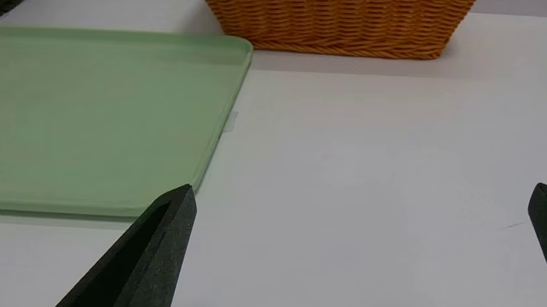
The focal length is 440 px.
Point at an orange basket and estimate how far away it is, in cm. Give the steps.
Pixel: (346, 17)
Edge pixels: (214, 15), (465, 15)
Apparent size = 465 - 214 = 251 px
Actual size ~ 23.8 cm
Depth = focal length * actual size / apparent size = 440 * 23.8 / 251 = 41.7 cm
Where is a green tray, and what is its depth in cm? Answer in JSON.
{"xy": [42, 113], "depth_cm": 34.7}
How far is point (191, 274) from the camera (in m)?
0.234
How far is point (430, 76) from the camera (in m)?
0.422
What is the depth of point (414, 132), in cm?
34.6
